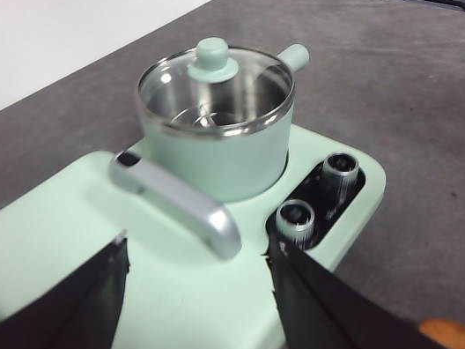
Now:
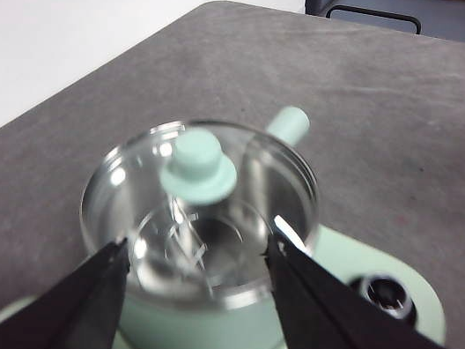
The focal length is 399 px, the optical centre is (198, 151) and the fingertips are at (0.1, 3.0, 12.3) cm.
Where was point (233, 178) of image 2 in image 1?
[236, 70]
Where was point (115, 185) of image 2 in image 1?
[162, 84]
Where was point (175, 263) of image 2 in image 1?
[197, 128]
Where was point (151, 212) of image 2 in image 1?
[186, 109]
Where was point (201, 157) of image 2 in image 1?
[214, 51]
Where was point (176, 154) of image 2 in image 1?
[198, 50]
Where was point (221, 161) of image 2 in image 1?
[228, 59]
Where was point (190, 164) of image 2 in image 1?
[207, 56]
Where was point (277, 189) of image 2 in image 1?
[272, 91]
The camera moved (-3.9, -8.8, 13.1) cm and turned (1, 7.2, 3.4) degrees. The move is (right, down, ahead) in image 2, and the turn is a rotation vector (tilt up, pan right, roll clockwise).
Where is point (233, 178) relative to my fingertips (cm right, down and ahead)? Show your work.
Same point in image 1: (236, 70)
Lens distortion: small
Corrected for the turn = (236, 70) rotated by (-1, -7.2, -3.4) degrees = (181, 77)
Shift in y = 77 - 178 = -101 px
Pixels from centre = 77 - 151 = -74 px
Depth = (focal length * move down - pixels from centre * move ahead) / shift = (399 * (-8.8) - (-74) * 13.1) / (-101) = (-3511.2 - (-969.4)) / (-101) = -2541.8 / (-101) = 25.2 cm
Right of the camera = (x - centre x) * depth / focal length = (233 - 198) * 25.2 / 399 = 2.2 cm
Down from the camera = (y - centre y) * depth / focal length = (178 - 151) * 25.2 / 399 = 1.7 cm
From the fingertips = (right, down, depth) - fingertips = (2.2, 1.7, 25.2) - (0.1, 3.0, 12.3) = (2.1, -1.3, 12.9) cm
Between the fingers? no
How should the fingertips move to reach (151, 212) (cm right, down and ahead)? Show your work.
Same point in image 1: (186, 109)
Lens distortion: small
Corrected for the turn = (186, 109) rotated by (-1, -7.2, -3.4) degrees = (133, 118)
Shift in y = 118 - 212 = -94 px
Pixels from centre = 118 - 151 = -33 px
Depth = (focal length * move down - pixels from centre * move ahead) / shift = (399 * (-8.8) - (-33) * 13.1) / (-94) = (-3511.2 - (-432.3)) / (-94) = -3078.9 / (-94) = 32.8 cm
Right of the camera = (x - centre x) * depth / focal length = (151 - 198) * 32.8 / 399 = -3.9 cm
Down from the camera = (y - centre y) * depth / focal length = (212 - 151) * 32.8 / 399 = 5.0 cm
From the fingertips = (right, down, depth) - fingertips = (-3.9, 5.0, 32.8) - (0.1, 3.0, 12.3) = (-4.0, 2.0, 20.5) cm
Between the fingers? no
